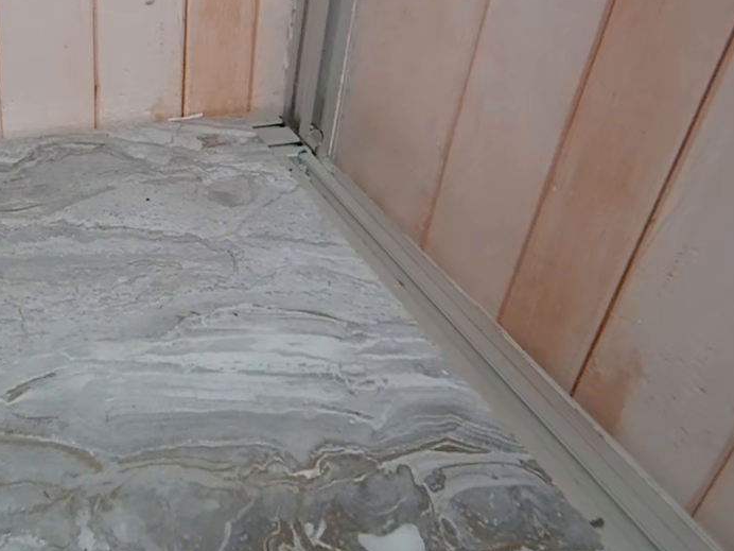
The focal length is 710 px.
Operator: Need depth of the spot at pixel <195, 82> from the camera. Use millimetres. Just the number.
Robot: 494
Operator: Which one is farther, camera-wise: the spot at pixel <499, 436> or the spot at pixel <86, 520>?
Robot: spot at pixel <499, 436>
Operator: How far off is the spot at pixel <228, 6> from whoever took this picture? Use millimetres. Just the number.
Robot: 478
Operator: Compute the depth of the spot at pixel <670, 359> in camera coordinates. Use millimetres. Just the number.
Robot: 355
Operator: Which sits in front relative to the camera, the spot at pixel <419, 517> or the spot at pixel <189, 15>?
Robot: spot at pixel <419, 517>
